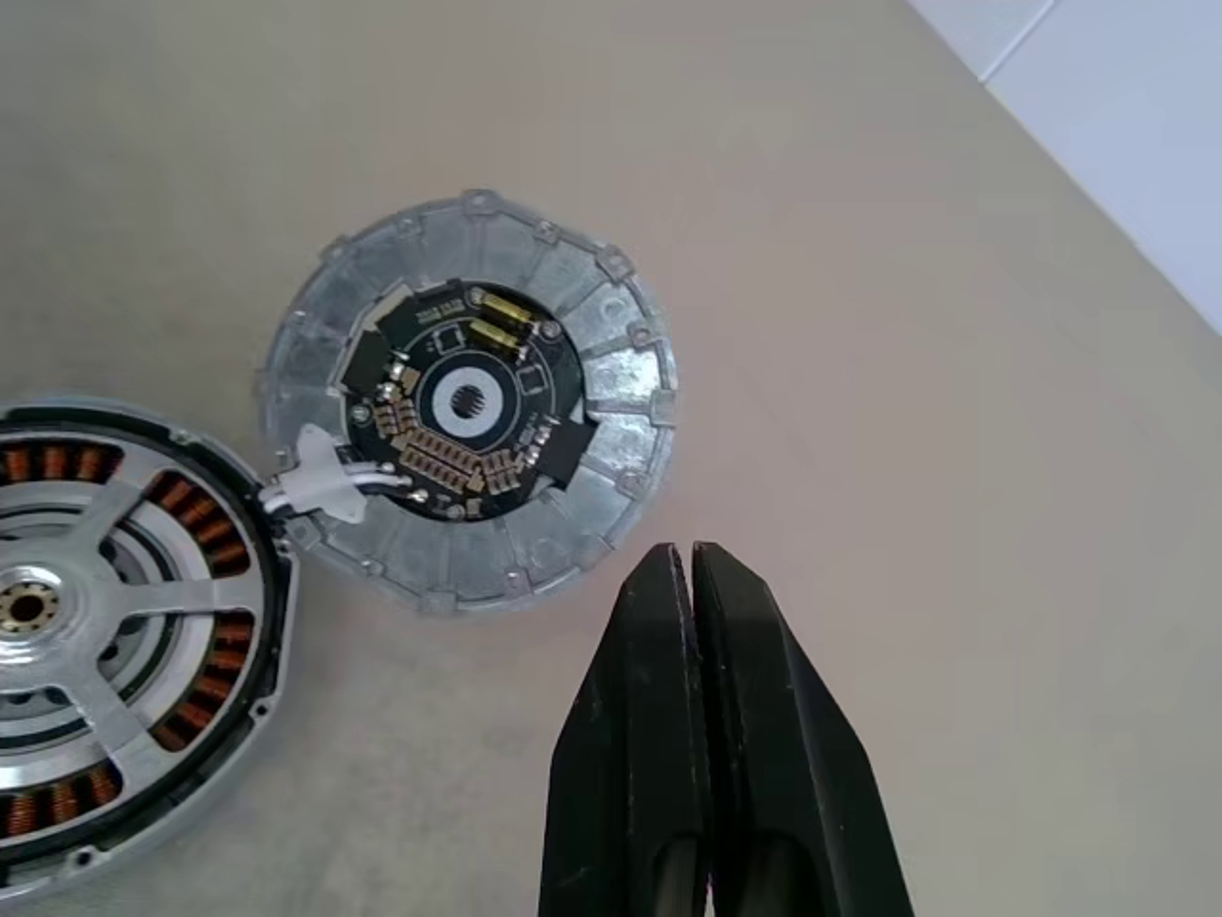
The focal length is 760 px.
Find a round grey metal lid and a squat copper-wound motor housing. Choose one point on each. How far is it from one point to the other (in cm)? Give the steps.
Round grey metal lid: at (461, 562), depth ≈ 14.6 cm
Squat copper-wound motor housing: at (468, 373), depth ≈ 15.2 cm
Offset in the image plane ≈ 3.7 cm
Depth offset = 15.2 - 14.6 = 0.6 cm
Distance = √(offset in the image plane² + depth offset²) = √(3.7² + 0.6²) = 3.7 cm
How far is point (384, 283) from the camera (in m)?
0.154
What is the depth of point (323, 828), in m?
0.167
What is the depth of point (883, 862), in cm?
6.1
